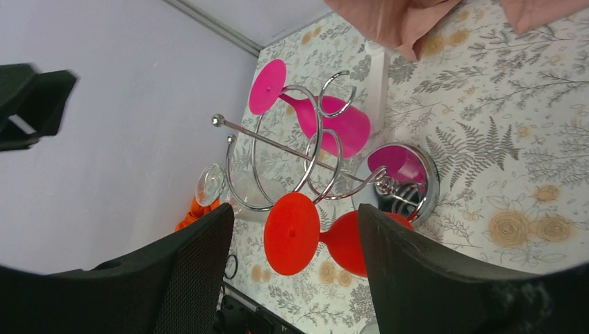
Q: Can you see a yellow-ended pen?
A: No.
